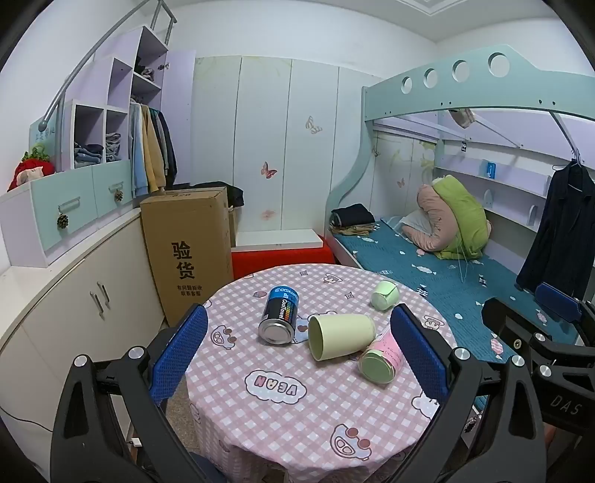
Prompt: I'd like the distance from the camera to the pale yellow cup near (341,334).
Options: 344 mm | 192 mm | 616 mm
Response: 344 mm

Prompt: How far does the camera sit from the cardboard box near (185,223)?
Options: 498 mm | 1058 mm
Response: 1058 mm

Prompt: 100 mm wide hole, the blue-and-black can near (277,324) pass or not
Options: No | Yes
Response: Yes

